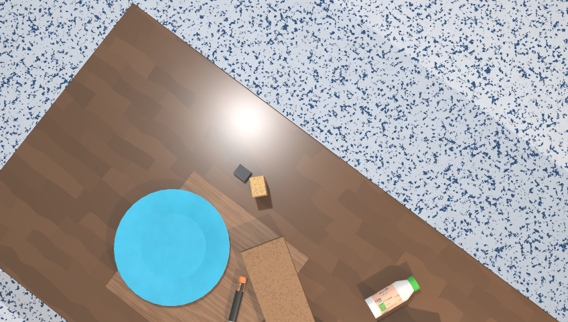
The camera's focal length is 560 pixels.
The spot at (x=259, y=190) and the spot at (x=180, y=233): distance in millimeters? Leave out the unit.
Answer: 213
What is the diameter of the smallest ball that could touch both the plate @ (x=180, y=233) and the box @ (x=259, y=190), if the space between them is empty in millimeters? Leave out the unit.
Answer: 80
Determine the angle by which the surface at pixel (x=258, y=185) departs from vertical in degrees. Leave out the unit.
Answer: 90
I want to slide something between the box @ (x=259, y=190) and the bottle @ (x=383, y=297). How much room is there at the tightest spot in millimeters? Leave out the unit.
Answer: 296
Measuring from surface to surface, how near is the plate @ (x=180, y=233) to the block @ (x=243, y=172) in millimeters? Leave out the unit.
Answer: 79
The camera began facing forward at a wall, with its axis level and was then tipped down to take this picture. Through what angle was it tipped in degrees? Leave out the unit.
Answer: 86
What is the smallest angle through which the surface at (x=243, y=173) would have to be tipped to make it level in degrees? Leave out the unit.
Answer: 0
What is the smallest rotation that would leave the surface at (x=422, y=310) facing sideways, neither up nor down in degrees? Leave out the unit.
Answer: 90
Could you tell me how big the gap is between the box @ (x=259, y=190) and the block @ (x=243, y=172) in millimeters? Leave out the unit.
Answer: 9
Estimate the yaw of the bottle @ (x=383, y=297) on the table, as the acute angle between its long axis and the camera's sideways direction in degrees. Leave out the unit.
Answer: 30
